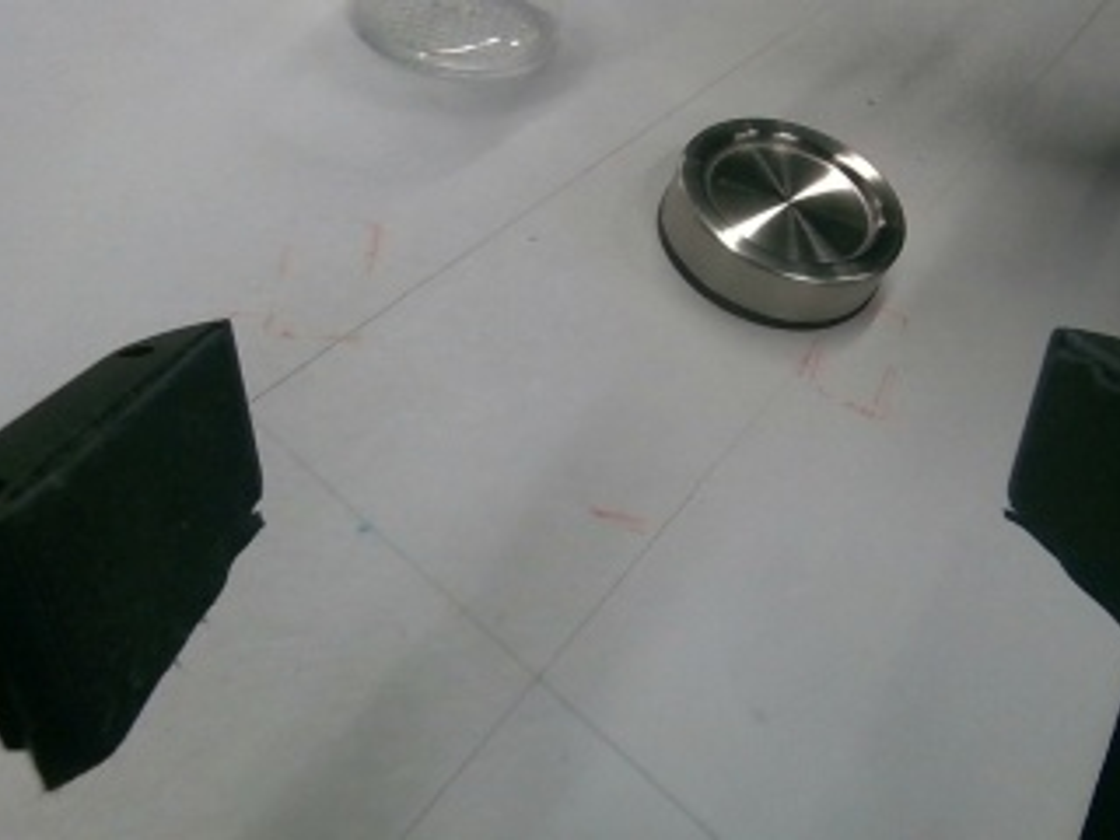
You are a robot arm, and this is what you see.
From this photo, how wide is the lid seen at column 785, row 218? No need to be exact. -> 7cm
